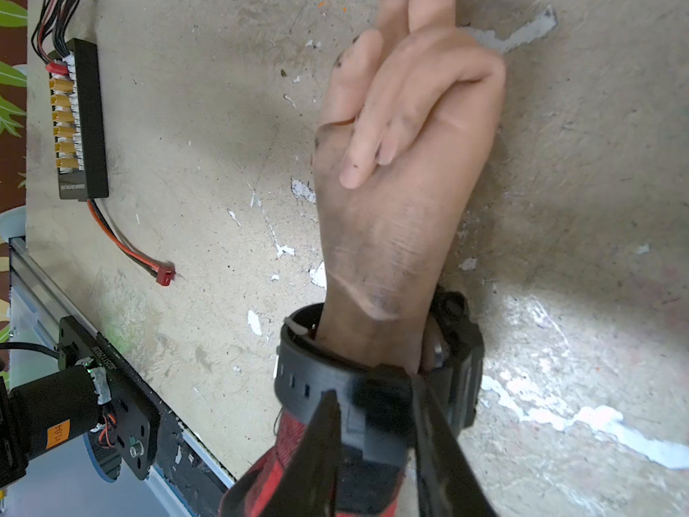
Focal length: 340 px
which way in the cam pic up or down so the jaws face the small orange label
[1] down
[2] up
1
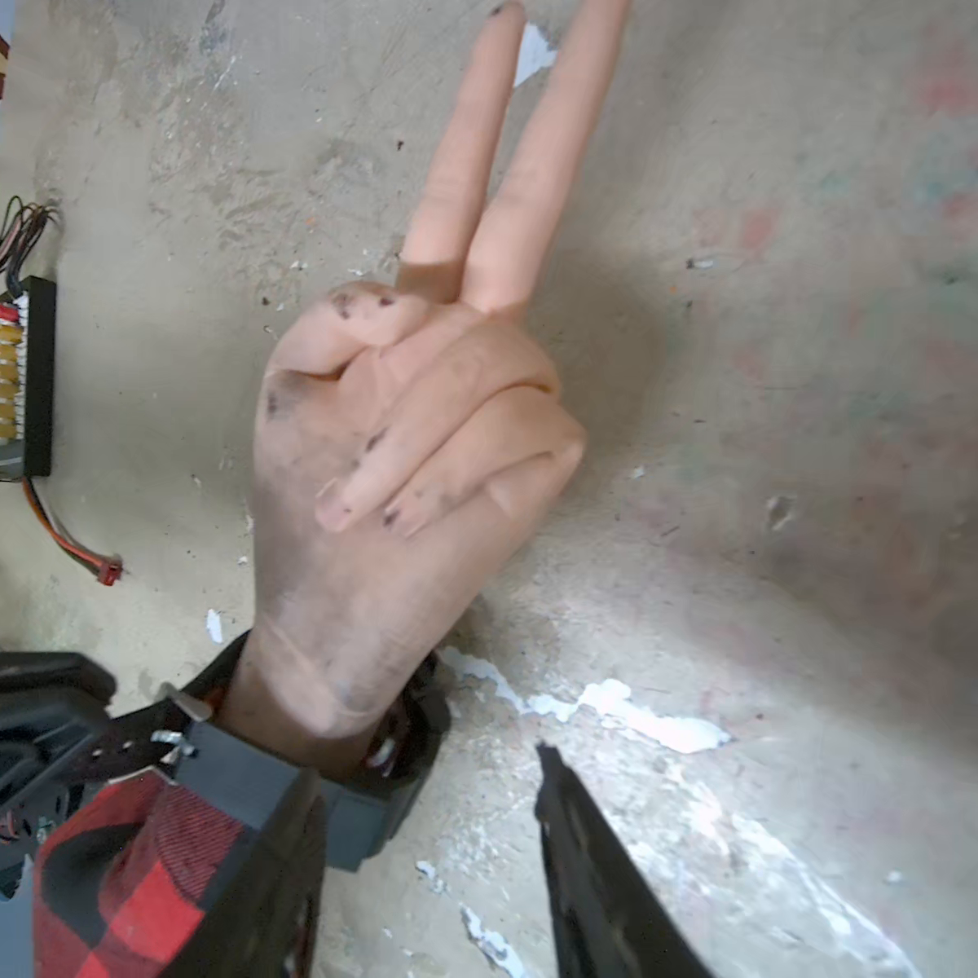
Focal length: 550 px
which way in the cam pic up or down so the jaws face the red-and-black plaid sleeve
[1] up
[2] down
2
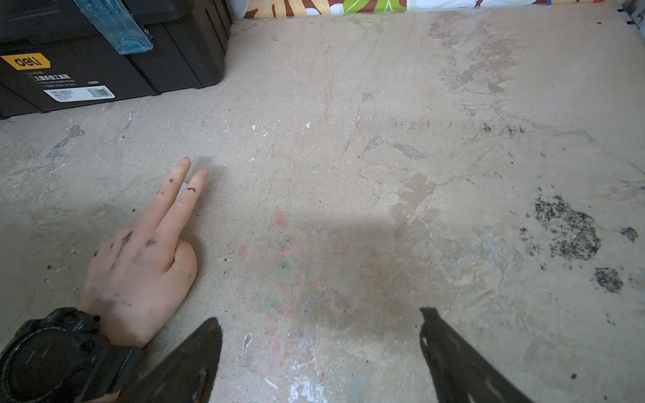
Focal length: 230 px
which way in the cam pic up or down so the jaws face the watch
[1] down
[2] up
1
